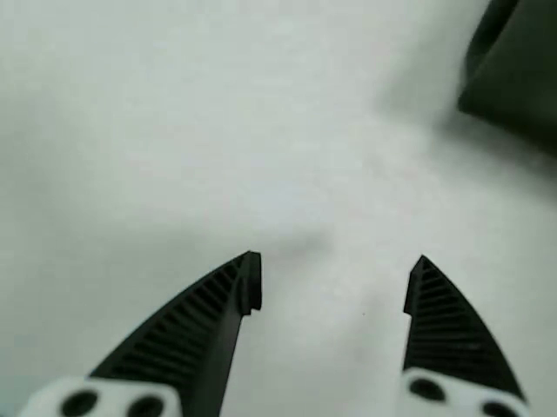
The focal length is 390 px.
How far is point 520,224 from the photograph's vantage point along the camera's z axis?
15.1cm

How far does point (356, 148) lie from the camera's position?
14.6 cm

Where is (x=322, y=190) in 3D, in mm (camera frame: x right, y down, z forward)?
(17, -7, 152)

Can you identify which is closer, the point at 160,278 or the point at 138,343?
the point at 138,343

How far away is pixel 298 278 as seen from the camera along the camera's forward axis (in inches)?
6.48

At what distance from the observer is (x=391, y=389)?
0.585 ft

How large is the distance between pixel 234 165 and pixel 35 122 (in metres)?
0.078

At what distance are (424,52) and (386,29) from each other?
0.015 meters

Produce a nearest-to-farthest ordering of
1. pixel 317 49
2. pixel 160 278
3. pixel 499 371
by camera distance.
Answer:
pixel 499 371, pixel 317 49, pixel 160 278

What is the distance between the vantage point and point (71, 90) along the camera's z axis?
14.7 cm

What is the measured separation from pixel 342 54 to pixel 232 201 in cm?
6.8

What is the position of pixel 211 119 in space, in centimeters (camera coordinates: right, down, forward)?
(-2.5, -3.3, 14.7)

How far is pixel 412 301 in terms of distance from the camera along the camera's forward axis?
0.103m

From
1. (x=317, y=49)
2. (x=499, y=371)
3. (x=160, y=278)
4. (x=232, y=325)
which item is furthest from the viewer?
(x=160, y=278)

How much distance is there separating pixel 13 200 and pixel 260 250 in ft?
0.342

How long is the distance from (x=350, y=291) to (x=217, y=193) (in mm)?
69

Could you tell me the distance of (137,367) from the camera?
8.1cm

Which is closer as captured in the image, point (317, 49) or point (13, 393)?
point (317, 49)

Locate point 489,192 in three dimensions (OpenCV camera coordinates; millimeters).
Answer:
(79, -6, 148)

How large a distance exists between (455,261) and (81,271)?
15.7 cm

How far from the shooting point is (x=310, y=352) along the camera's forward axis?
17.5 centimetres

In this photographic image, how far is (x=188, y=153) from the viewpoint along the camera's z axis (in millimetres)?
151
